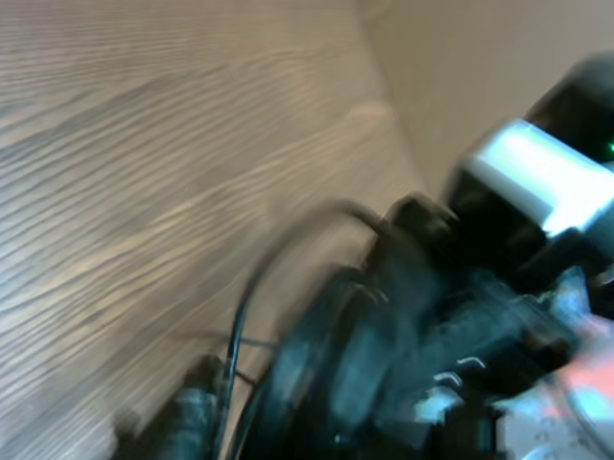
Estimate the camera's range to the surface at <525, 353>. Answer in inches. 7.5 inches
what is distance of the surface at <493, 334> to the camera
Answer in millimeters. 178 millimeters
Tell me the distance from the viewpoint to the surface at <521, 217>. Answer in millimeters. 151 millimeters
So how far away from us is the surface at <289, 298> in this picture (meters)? 0.484 meters
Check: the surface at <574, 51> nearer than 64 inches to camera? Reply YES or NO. YES
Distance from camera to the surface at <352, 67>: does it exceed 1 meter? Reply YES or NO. NO
